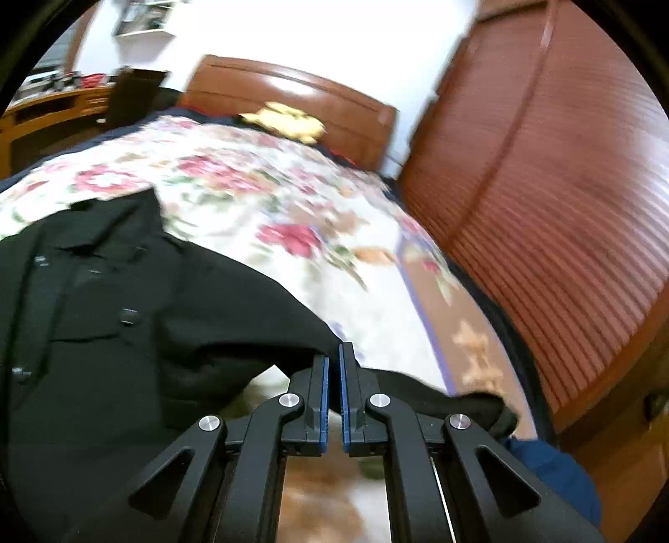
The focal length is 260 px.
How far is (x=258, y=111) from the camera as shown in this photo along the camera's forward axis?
1.284 m

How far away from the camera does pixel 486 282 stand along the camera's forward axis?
59.0 centimetres

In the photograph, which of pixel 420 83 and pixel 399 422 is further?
pixel 420 83

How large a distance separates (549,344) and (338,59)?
177.7 centimetres

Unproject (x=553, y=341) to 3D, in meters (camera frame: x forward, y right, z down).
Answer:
(0.387, 0.421, 0.114)

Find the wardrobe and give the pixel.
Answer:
(565, 188)

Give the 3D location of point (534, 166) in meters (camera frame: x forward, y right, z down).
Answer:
(0.460, 0.464, -0.279)

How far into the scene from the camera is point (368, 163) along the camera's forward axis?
160.8 centimetres

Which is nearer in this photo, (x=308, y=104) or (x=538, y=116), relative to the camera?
(x=538, y=116)

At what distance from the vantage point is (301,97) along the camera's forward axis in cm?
130.7

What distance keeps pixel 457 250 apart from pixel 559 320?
1.229 ft

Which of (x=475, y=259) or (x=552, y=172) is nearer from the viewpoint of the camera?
(x=552, y=172)

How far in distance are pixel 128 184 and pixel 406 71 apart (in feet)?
5.719

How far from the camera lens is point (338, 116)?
1.417m

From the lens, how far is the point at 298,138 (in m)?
1.286

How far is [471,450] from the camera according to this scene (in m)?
0.052

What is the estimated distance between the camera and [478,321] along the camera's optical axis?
480 millimetres

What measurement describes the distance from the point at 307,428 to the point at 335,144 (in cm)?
169.4
